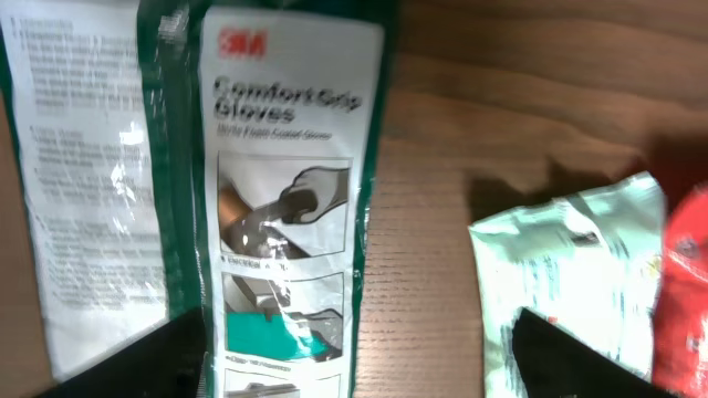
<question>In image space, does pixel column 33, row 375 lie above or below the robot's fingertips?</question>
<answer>below</answer>
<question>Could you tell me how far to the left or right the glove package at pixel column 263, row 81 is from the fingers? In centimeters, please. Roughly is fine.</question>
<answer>left 3 cm</answer>
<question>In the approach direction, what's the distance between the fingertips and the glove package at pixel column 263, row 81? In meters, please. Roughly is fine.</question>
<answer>around 0.07 m</answer>
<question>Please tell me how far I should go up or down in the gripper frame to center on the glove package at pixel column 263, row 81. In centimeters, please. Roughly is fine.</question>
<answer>up 5 cm</answer>
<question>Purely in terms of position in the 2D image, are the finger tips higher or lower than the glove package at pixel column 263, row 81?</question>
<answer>lower</answer>
